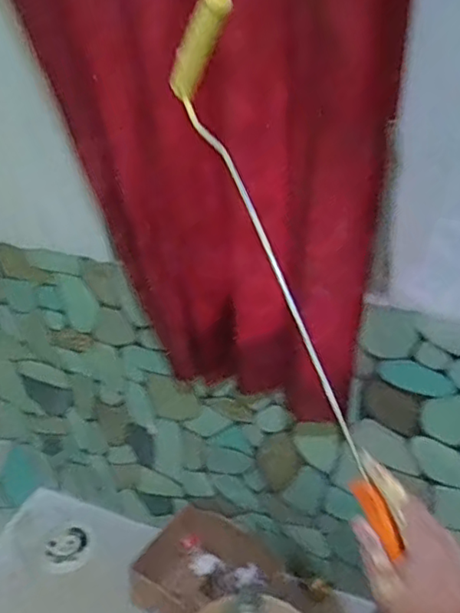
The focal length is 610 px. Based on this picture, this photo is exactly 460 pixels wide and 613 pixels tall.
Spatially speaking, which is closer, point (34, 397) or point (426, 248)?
point (426, 248)

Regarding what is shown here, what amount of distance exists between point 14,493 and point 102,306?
0.894m

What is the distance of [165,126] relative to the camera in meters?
0.965

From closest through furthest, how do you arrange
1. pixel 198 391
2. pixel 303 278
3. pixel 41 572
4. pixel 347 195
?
pixel 347 195
pixel 303 278
pixel 198 391
pixel 41 572

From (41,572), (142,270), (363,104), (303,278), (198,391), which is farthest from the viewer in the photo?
(41,572)

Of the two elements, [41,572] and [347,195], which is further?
[41,572]

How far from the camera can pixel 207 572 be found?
1.709 metres

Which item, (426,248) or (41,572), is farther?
(41,572)

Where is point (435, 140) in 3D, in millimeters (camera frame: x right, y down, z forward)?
(310, -250, 926)

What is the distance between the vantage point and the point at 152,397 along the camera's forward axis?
1.561m

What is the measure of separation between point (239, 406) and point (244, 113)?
2.434 feet

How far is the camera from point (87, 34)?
2.983 ft

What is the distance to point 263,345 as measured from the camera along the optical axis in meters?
1.219

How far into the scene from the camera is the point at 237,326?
3.943ft

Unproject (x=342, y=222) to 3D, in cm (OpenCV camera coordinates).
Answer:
(17.1, -12.7, 93.1)

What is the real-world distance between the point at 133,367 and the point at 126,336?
0.108 m

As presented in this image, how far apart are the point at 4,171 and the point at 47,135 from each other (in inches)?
5.69

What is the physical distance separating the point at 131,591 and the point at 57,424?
21.21 inches

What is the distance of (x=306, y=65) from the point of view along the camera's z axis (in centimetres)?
80.3

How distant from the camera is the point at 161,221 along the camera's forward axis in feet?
3.563

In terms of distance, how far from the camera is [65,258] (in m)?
1.387

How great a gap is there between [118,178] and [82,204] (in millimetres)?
333

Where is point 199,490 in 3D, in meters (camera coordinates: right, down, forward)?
(-0.085, 0.517, 1.682)
